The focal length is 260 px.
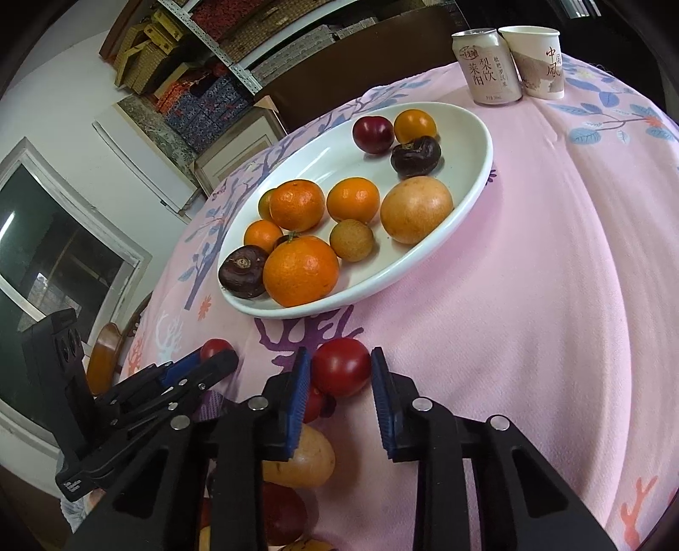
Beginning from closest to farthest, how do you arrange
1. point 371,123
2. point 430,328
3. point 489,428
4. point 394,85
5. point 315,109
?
point 489,428, point 430,328, point 371,123, point 394,85, point 315,109

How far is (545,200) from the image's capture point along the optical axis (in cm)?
12.0

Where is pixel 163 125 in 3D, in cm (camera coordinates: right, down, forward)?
(-105.0, -96.9, 104.7)

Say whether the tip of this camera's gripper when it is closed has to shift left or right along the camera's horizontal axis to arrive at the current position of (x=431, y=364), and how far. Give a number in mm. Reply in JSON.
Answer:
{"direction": "right", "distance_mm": 42}

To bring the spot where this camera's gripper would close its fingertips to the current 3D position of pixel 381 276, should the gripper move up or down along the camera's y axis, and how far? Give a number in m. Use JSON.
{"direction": "up", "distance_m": 0.042}

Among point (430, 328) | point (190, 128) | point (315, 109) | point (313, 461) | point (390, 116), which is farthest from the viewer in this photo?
point (190, 128)

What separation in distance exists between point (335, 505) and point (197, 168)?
1562 millimetres

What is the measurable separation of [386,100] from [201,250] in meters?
0.387

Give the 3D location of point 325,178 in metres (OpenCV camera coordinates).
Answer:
(-0.017, -0.122, 0.270)

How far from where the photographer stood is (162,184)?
1.110 m

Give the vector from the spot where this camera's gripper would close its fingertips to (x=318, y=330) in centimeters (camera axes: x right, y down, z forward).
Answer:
(-1.6, -1.0, 3.7)

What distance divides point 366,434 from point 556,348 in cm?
10.0

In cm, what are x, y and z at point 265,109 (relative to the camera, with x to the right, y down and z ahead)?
(-32.7, -77.5, 89.8)

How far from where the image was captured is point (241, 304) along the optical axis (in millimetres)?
164

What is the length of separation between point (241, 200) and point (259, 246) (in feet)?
0.763

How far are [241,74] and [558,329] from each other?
1326 millimetres

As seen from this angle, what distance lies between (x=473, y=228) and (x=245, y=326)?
190mm

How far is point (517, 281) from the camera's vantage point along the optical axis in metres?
0.112

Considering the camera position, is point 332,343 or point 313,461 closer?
point 313,461

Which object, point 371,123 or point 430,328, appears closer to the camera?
point 430,328

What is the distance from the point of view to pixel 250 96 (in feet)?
3.113

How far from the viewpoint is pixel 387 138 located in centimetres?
21.3

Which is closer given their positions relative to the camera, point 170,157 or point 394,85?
point 394,85

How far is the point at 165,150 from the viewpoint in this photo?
109.1cm

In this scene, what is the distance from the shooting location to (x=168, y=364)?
17.6 centimetres

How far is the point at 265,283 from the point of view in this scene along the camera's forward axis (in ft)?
0.500

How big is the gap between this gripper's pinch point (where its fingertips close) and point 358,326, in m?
0.028
